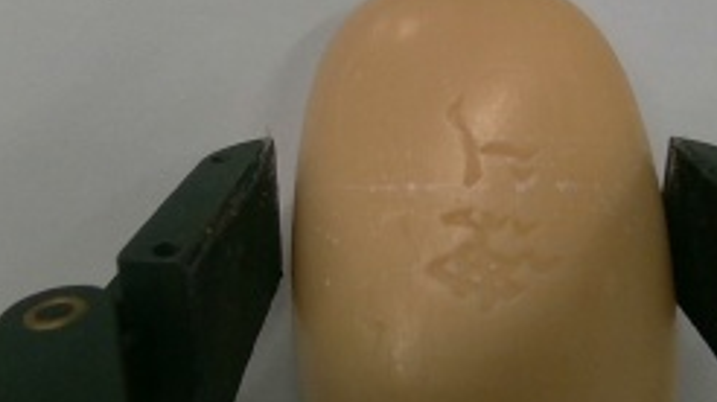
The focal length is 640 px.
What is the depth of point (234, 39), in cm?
12.8
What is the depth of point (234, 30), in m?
0.129
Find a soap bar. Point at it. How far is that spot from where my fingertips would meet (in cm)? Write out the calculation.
Where the fingertips would meet: pixel (456, 188), depth: about 11.4 cm
Soap bar: pixel (485, 310), depth: about 7.5 cm
Forward = object depth - fingertip depth = 7.5 - 11.4 = -3.9 cm
Right of the fingertips: about 0.0 cm
Down from the fingertips: about 1.2 cm
Straight-line distance = sqrt(forward^2 + right^2 + down^2) = sqrt((-3.9)^2 + 0.0^2 + 1.2^2) = 4.1 cm
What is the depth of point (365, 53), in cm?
9.1
